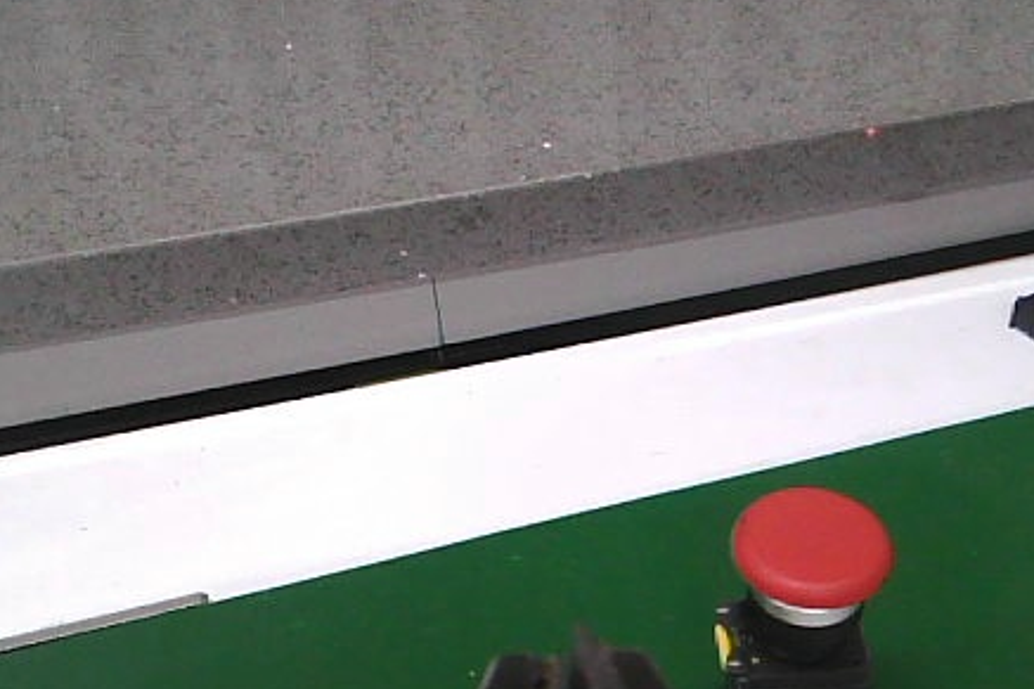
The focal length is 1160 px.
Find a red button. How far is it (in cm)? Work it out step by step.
Pixel: (810, 548)
Edges: (732, 548), (893, 548)
Apparent size = 893 − 732 = 161 px
Actual size ≈ 3.8 cm
Distance from the camera = focal length × actual size / apparent size = 1160 × 3.8 / 161 = 27.4 cm
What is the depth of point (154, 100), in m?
0.591
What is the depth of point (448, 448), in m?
0.528
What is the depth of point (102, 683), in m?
0.353
